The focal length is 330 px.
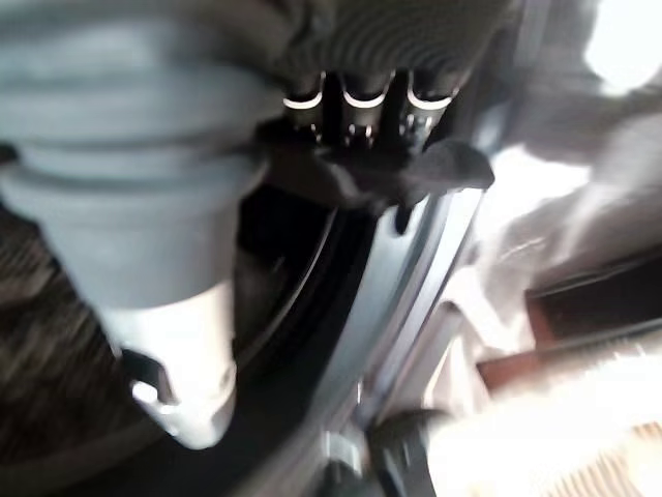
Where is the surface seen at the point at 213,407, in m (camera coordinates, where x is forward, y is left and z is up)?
(0.090, 0.028, -0.039)

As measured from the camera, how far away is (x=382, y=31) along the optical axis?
0.060 metres

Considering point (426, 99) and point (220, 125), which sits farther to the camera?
point (426, 99)

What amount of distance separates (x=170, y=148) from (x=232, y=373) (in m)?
0.061

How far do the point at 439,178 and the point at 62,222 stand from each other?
0.109 metres

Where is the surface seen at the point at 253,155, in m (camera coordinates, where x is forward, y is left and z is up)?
(0.063, 0.012, 0.021)

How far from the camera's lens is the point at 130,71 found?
4.3 centimetres

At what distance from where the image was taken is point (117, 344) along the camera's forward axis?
0.243 feet

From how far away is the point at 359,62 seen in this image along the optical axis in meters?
0.067

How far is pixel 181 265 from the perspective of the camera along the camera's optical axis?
0.210 ft

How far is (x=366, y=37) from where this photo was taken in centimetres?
6.1

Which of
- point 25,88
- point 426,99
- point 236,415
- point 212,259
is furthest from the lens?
point 236,415

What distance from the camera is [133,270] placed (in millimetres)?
62

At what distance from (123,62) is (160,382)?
2.66 inches

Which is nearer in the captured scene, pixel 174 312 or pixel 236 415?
pixel 174 312

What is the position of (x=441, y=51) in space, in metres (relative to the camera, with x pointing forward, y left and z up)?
(0.067, -0.026, 0.044)

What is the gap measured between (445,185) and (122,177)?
0.337 ft

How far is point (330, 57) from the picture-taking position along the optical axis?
0.210 ft

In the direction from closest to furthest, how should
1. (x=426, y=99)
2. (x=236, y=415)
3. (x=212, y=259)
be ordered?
(x=212, y=259) < (x=426, y=99) < (x=236, y=415)

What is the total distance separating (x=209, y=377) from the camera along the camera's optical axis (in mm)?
84

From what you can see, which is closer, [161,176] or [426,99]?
[161,176]

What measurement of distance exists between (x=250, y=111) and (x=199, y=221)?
21 millimetres
